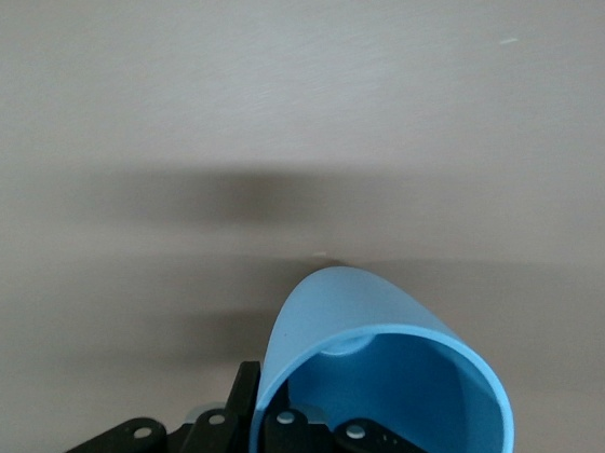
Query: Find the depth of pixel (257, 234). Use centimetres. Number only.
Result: 23.6
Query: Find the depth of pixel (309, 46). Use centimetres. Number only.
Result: 21.3
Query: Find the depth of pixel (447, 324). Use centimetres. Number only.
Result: 25.5
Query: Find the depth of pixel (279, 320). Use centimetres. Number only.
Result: 19.8
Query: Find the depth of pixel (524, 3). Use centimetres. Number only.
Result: 21.3
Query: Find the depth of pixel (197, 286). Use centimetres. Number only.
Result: 24.1
